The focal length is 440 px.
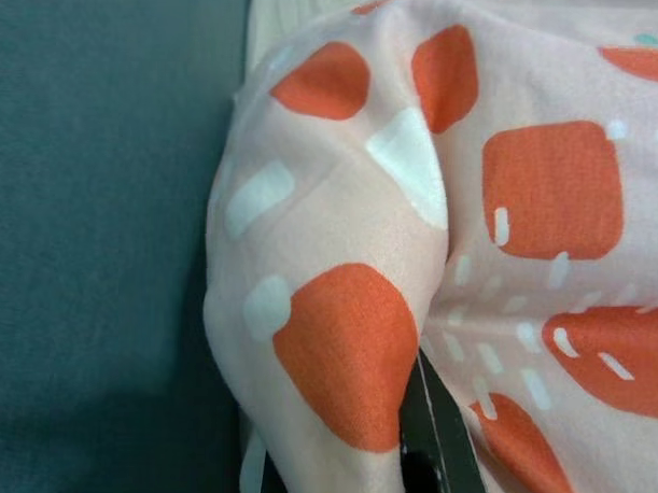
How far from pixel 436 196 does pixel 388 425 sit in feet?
0.13

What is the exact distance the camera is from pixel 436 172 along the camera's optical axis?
0.258 feet

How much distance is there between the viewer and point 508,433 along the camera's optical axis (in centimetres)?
9.2

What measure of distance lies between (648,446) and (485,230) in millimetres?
56

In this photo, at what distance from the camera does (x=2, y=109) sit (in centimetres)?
18.2

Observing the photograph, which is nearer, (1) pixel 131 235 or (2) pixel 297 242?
(2) pixel 297 242

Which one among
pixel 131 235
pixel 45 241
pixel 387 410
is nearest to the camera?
pixel 387 410

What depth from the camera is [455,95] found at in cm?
8.6

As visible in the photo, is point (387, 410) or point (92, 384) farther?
point (92, 384)

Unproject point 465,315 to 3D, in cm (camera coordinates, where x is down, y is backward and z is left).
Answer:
(1.6, -10.4, -3.2)

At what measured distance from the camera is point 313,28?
101 mm

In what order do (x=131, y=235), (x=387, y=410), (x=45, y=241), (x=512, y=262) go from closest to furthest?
(x=387, y=410) < (x=512, y=262) < (x=45, y=241) < (x=131, y=235)

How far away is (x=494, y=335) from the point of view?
0.341 ft

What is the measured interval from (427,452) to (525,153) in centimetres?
5.6

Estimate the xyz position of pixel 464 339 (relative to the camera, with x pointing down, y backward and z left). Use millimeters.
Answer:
(22, -105, -32)

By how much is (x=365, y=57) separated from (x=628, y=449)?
95mm

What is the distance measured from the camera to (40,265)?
18.6 centimetres

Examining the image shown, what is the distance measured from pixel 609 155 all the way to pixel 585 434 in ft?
0.19

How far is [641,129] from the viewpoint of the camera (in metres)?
0.08

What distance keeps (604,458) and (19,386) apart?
0.19 meters

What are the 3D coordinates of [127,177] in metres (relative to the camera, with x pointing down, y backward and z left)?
(-0.040, -0.251, 0.116)

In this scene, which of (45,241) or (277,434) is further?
(45,241)

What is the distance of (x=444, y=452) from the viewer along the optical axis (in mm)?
63
